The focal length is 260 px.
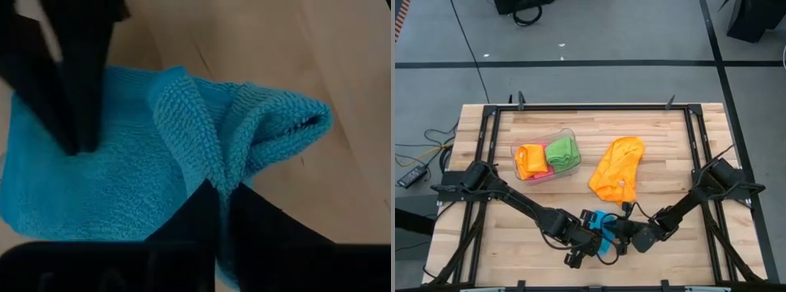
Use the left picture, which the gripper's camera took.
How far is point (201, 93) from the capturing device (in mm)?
119

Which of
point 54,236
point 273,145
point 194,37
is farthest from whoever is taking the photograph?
point 194,37

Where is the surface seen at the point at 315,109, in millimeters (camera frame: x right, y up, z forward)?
(49, 15, 105)

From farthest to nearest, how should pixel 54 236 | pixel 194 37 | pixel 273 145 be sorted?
pixel 194 37 → pixel 54 236 → pixel 273 145

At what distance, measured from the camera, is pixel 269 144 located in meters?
0.105

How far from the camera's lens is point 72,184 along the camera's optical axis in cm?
14.3

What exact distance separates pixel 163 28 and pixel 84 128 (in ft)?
0.270

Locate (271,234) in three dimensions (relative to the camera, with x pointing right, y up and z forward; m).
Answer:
(0.018, -0.021, 0.062)

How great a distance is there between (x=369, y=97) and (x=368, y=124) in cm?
1.7

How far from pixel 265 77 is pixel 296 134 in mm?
64

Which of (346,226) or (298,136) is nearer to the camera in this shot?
(298,136)

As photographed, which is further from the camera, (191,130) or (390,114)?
(390,114)

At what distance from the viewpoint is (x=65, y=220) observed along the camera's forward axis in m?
0.141

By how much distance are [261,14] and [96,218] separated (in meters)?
0.154

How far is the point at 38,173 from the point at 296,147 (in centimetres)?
13.4

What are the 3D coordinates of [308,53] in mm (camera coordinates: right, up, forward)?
(68, 57, 158)

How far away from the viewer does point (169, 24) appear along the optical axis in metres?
0.166

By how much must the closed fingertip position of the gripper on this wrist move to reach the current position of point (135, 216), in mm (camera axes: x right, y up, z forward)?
(-44, -17, 27)

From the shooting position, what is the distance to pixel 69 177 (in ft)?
0.471

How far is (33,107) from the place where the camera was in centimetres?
11.9

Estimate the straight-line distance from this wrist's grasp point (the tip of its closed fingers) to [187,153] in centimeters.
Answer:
2.3

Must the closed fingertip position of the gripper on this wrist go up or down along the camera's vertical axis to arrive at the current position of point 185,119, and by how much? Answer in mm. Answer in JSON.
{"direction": "up", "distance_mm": 31}

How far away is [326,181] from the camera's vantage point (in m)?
0.152

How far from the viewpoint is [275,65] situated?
159 mm

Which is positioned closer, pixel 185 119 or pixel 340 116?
pixel 185 119

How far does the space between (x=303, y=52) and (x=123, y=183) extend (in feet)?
0.426

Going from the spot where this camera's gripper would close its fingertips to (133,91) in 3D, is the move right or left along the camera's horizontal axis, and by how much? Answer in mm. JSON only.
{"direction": "left", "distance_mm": 45}
